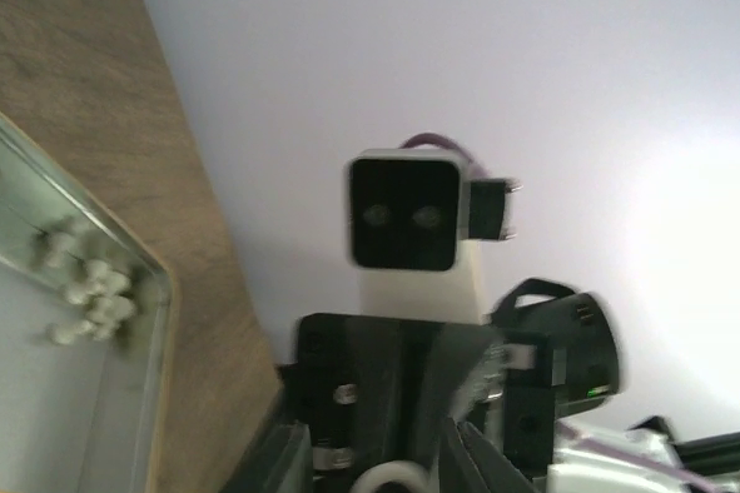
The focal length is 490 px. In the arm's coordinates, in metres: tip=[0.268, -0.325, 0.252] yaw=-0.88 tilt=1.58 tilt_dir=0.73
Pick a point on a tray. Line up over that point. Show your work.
Tray: pixel (63, 418)
Where the gripper would land: (355, 456)
Error right in the picture ≈ 0.073 m, after correcting for the viewing angle (in raw pixels, the point is left of the landing spot)
Error up in the picture ≈ 0.180 m
Picture right, in the arm's axes = (cos(yaw), sin(yaw)) = (cos(-0.88), sin(-0.88)) = (0.637, -0.771)
Picture up, in the arm's axes = (-sin(yaw), cos(yaw)) = (0.771, 0.637)
Move = error right * picture right + error up * picture up = 0.073 * (0.637, -0.771) + 0.180 * (0.771, 0.637) = (0.185, 0.058) m
Goal = tip + move = (0.268, -0.325) + (0.185, 0.058) = (0.453, -0.267) m
Length of the move = sqrt(0.185^2 + 0.058^2) = 0.194 m
Lined up to begin with (within 0.02 m)? 0.194 >= 0.02, so no
